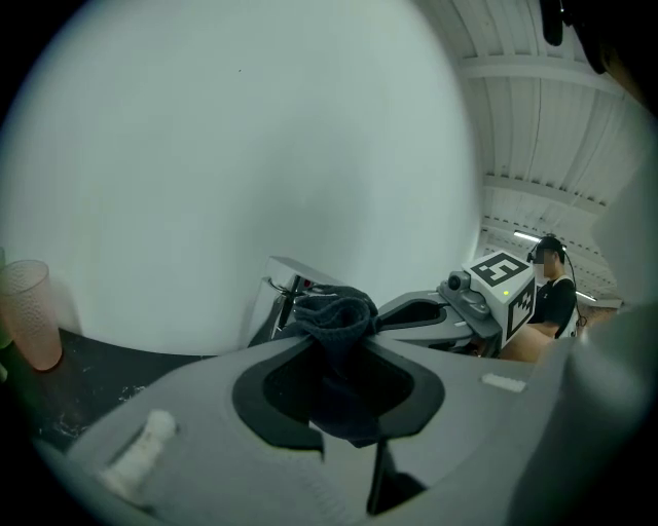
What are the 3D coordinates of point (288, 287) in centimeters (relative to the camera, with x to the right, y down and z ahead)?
(-4.0, 2.6, 14.4)

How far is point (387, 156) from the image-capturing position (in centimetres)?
28.7

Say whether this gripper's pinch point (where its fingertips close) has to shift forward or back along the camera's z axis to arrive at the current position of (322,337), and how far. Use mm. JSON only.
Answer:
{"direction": "back", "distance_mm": 22}

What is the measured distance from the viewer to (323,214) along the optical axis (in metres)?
0.239

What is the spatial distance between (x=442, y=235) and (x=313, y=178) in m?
0.749

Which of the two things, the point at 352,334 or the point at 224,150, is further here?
the point at 224,150

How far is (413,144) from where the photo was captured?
0.336 m

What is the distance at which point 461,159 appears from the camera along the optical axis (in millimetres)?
666

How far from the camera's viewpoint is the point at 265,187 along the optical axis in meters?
0.175

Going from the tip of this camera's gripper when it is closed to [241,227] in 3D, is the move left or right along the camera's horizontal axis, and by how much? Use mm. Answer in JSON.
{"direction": "left", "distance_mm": 117}

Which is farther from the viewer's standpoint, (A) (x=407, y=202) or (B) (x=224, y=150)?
(A) (x=407, y=202)

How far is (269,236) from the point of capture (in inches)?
7.82

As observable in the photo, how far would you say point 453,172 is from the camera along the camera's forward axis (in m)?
0.602

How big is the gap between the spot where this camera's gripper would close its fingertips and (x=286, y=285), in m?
0.068

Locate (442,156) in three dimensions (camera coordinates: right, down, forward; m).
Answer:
(0.451, -0.418, 0.475)

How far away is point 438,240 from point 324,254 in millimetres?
653

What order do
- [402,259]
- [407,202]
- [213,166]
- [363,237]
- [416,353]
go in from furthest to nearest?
[402,259]
[407,202]
[363,237]
[213,166]
[416,353]

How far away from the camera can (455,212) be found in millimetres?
768

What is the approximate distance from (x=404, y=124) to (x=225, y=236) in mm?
459

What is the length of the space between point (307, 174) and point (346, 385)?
24.3 cm

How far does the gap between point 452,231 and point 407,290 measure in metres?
0.615

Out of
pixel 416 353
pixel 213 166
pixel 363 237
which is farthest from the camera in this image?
pixel 363 237

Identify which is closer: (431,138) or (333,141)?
(333,141)

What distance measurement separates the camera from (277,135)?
0.159 meters

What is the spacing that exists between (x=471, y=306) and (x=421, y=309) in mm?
63

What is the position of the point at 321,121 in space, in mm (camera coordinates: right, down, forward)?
(-13, -206, 185)

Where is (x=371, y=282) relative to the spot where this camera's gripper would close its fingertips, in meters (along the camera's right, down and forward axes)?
(0.094, 0.000, 0.266)
